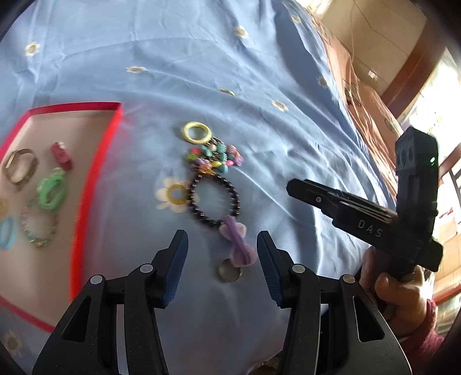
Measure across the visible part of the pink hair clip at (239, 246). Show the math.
Real size: about 5.1 cm
Edges: (227, 215), (247, 265)
Size in the image = sqrt((247 - 227)^2 + (265 - 215)^2) = 54 px
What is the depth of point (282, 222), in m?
0.20
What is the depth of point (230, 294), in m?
0.14
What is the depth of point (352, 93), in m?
0.70
